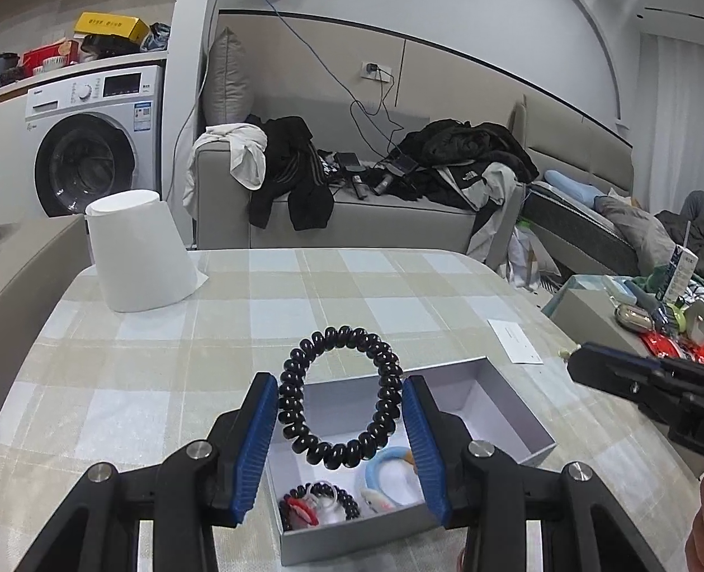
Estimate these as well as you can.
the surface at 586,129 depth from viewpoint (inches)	81
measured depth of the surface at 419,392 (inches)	4
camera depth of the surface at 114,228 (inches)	11
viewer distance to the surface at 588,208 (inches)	64
